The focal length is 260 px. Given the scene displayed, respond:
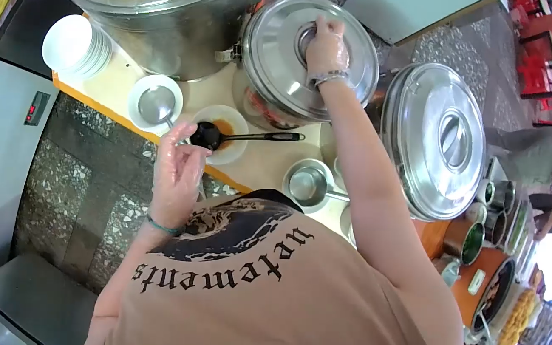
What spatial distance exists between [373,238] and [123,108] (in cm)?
75.6

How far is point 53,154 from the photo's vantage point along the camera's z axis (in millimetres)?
1147

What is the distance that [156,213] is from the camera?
1.021 feet

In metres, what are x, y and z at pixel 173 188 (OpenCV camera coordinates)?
(-0.126, 0.019, 0.304)

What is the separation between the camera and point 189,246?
10.59 inches

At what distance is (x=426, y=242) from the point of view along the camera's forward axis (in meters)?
0.902

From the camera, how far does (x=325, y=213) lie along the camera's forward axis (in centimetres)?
84.4

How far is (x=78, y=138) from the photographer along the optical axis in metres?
1.187

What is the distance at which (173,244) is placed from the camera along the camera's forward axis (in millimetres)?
273

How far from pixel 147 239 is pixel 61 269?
1515 mm

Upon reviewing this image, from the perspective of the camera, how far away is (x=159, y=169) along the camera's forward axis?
0.310m

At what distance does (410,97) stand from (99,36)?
2.615 feet

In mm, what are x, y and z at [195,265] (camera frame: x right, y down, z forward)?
(-79, 94, 242)

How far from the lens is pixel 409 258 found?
25.4 cm

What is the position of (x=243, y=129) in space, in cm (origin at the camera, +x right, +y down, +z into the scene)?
(-9.2, -12.7, 75.5)
